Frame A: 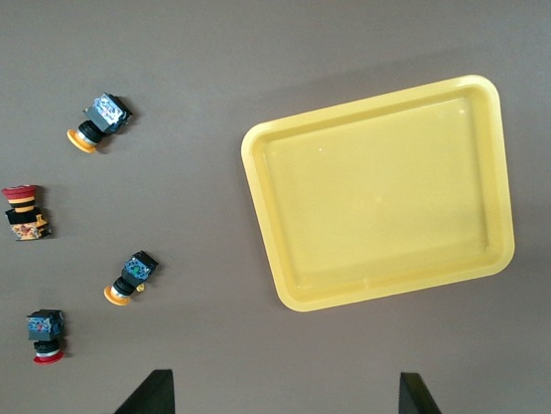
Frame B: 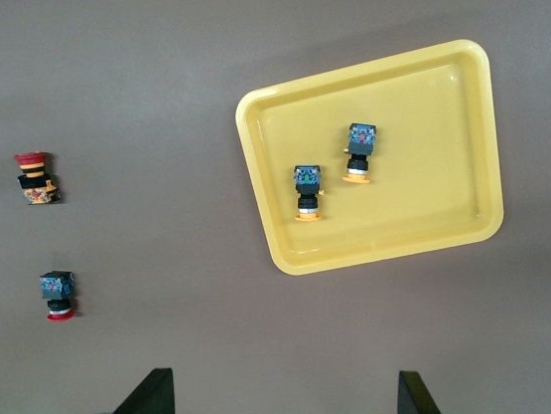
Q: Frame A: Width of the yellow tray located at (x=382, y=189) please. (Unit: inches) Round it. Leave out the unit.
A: 13
